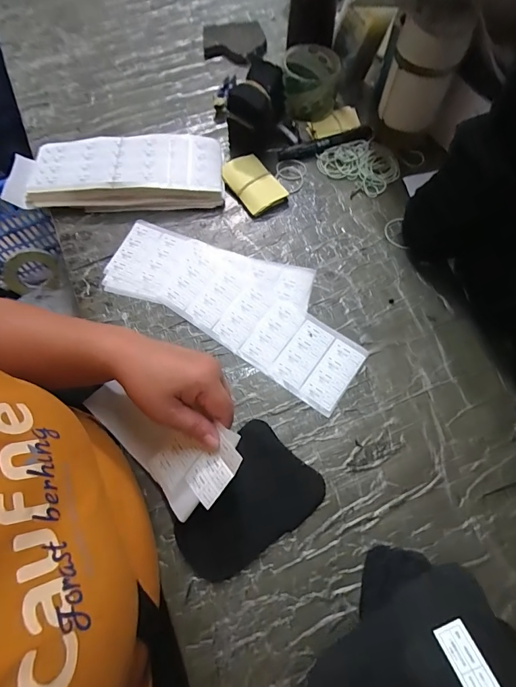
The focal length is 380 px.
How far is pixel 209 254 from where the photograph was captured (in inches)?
19.69

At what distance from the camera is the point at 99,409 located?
413mm

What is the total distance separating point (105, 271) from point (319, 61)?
0.459 meters

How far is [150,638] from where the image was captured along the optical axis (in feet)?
1.068

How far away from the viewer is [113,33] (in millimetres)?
666

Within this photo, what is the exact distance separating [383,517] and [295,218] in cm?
38.7

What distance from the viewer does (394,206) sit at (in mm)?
527

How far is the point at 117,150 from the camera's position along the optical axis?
51.3 cm

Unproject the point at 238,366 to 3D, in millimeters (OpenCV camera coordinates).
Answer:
(-23, 27, 442)

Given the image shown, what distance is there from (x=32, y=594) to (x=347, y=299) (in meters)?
0.407

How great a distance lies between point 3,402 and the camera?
0.857 feet

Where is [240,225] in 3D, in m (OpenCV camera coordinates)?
(-0.025, -0.163, 0.520)

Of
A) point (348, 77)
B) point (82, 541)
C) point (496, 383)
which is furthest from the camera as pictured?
point (348, 77)

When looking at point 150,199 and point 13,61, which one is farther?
point 13,61

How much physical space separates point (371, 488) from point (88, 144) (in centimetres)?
56.5

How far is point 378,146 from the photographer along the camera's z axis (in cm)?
56.1

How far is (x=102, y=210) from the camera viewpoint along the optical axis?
0.520 meters

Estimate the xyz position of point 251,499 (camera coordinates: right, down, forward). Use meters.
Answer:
(-0.007, 0.159, 0.383)

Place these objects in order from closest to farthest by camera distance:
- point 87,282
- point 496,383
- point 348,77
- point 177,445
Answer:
1. point 177,445
2. point 496,383
3. point 87,282
4. point 348,77

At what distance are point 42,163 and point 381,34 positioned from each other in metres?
0.518

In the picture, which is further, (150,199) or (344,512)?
(150,199)

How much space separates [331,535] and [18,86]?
31.33 inches
